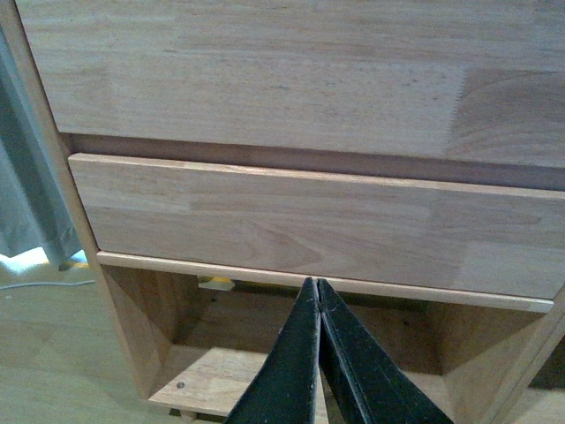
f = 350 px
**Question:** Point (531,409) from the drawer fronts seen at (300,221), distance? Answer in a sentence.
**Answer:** They're about 64.1 centimeters apart.

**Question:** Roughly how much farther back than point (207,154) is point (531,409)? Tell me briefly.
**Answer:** 29.5 centimeters behind.

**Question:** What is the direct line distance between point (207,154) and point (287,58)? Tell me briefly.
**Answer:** Straight line: 12.8 centimeters.

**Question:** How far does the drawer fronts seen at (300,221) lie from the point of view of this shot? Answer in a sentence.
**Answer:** The depth is 38.4 centimeters.

